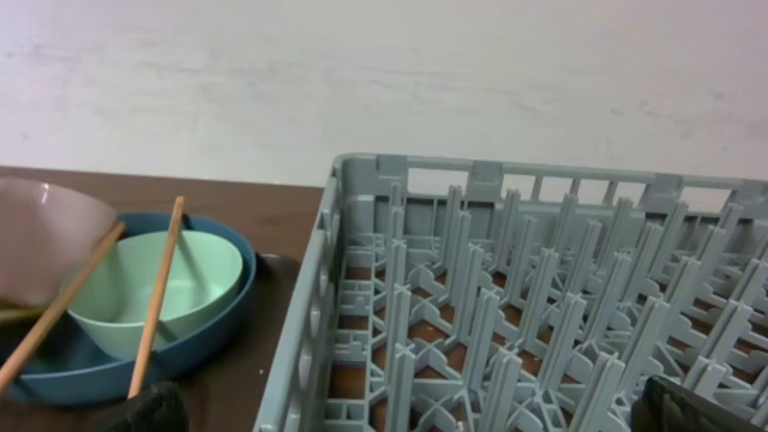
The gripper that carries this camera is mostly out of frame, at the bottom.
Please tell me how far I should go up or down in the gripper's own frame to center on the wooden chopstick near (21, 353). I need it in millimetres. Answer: Down 81 millimetres.
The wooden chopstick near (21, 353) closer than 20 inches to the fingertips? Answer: Yep.
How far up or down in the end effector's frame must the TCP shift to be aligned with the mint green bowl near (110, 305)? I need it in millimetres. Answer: Down 110 millimetres.
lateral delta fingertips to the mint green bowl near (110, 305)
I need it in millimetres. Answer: Left 224 millimetres.
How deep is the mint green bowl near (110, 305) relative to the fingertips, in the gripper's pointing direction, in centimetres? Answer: 22.5 centimetres.
